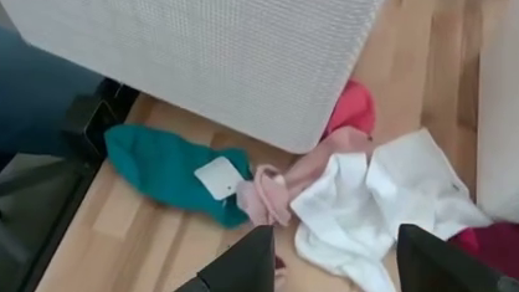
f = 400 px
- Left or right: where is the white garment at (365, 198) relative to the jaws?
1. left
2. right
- 2
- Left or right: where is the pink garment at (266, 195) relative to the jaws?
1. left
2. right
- 1
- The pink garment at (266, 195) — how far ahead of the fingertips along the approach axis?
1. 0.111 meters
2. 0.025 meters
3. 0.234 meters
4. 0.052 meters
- 3
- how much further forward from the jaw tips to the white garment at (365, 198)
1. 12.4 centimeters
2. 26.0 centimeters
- 2
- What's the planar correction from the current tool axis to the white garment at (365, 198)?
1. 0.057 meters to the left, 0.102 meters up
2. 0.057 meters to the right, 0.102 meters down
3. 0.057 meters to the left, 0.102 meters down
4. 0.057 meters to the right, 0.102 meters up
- 2
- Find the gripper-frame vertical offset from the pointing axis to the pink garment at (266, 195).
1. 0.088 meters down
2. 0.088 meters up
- 1
